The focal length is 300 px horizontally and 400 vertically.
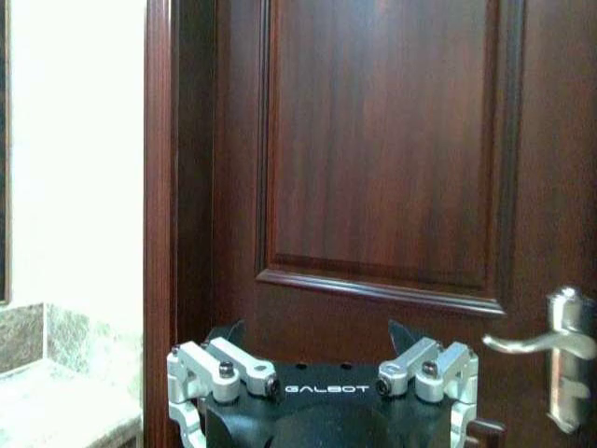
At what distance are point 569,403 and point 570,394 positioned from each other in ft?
0.035

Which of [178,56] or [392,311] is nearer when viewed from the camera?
[392,311]

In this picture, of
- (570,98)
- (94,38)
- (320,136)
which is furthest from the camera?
(94,38)

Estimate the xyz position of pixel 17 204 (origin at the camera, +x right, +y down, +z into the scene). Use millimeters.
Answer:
(-670, -40, 710)

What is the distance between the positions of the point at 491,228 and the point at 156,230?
1.906 feet

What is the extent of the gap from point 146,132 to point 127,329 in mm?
320

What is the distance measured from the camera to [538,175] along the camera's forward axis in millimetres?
430

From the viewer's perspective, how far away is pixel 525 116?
43.6cm

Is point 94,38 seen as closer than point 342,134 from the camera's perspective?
No

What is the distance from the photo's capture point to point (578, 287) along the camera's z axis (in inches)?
16.19

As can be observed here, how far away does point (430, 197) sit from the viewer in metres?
0.489

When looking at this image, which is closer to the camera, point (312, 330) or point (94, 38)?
point (312, 330)

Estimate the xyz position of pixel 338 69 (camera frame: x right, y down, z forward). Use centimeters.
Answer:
(6.5, -21.6, 55.1)

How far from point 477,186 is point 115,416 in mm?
730

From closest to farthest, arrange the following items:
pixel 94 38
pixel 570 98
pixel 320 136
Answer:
pixel 570 98 < pixel 320 136 < pixel 94 38

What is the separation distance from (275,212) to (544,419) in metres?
0.489

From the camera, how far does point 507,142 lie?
445mm

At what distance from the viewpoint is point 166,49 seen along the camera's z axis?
57.6 centimetres

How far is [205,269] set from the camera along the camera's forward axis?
652 millimetres

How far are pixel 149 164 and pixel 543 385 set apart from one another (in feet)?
2.319

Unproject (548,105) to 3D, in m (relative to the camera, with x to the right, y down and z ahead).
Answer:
(0.345, -0.128, 0.425)

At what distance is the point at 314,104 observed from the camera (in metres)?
0.570

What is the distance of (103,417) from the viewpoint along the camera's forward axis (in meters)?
0.598
